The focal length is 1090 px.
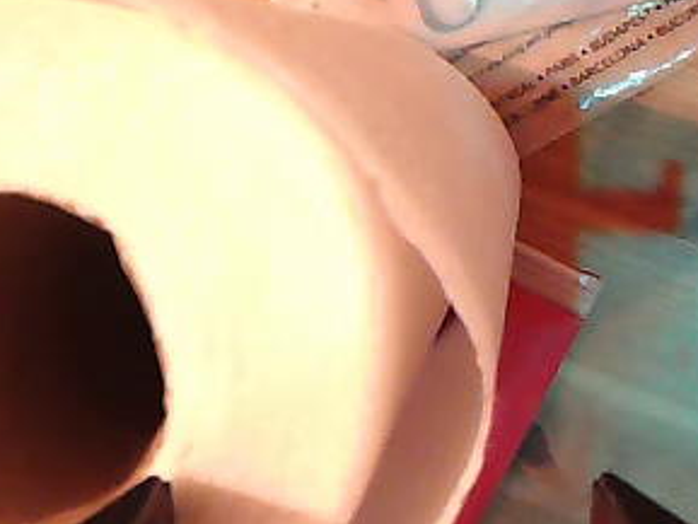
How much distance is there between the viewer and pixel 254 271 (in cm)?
12.7

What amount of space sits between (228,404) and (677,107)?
22.9 cm

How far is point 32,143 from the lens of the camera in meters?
0.130

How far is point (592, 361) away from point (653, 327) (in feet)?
0.068

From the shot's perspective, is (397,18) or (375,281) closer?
(375,281)

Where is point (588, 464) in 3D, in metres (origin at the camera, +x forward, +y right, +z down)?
(0.337, 0.074, 0.063)

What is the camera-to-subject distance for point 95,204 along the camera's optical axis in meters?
0.130

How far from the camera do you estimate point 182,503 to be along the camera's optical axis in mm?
133

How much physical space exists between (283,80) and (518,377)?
227 millimetres

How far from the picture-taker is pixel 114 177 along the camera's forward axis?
5.06 inches

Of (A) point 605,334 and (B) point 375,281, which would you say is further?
(A) point 605,334

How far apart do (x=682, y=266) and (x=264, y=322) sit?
0.226 meters

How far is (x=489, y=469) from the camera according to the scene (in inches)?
13.45

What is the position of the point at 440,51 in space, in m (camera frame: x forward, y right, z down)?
(0.332, 0.028, -0.064)

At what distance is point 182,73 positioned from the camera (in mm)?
126

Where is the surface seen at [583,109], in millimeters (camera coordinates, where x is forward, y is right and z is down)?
(325, 70, -45)

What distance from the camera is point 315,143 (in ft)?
0.408

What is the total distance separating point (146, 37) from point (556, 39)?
0.722ft

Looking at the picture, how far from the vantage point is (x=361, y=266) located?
4.89 inches

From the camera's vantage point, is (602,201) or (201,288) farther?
(602,201)

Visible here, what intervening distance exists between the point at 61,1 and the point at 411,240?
1.93 inches
